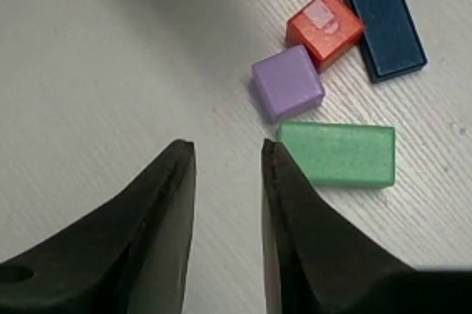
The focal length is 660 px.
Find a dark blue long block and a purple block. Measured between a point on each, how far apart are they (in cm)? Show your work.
Dark blue long block: at (384, 20), depth ≈ 35.6 cm
Purple block: at (287, 84), depth ≈ 33.6 cm
Offset in the image plane ≈ 6.4 cm
Depth offset = 35.6 - 33.6 = 2.0 cm
Straight-line distance = √(offset in the image plane² + depth offset²) = √(6.4² + 2.0²) = 6.7 cm
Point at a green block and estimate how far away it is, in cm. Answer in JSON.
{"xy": [338, 154], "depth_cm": 32.8}
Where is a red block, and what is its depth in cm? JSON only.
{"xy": [325, 25], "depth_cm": 34.1}
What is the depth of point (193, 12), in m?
0.376
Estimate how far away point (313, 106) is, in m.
0.346
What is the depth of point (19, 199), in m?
0.356
